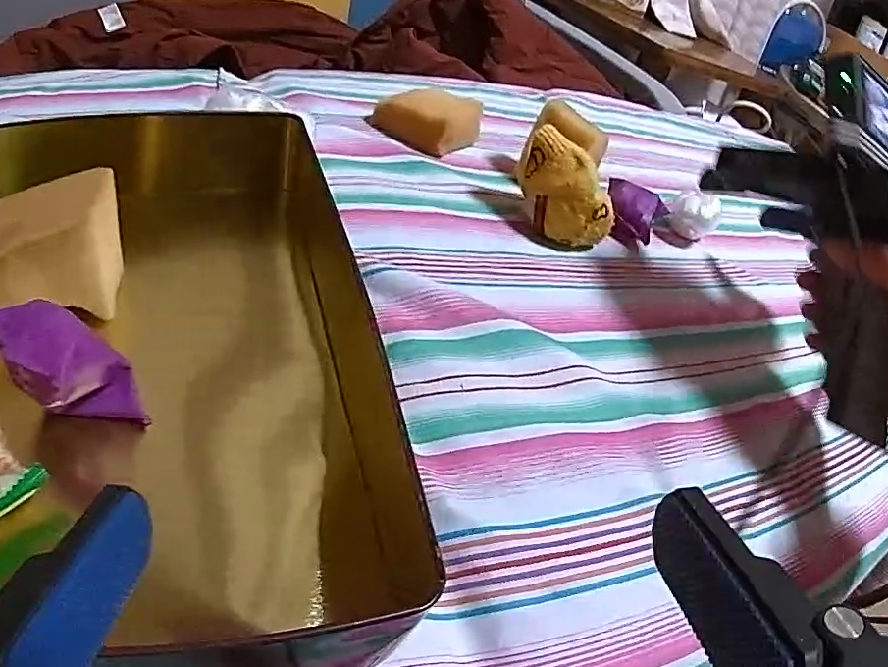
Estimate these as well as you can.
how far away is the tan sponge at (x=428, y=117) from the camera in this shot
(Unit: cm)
around 43.3 centimeters

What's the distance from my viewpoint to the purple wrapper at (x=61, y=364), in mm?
around 179 millimeters

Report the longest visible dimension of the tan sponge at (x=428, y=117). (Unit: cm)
around 8.5 centimeters

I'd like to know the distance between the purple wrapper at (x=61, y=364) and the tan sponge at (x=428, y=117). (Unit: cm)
around 33.0 centimeters

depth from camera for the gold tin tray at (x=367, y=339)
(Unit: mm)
around 212 millimeters

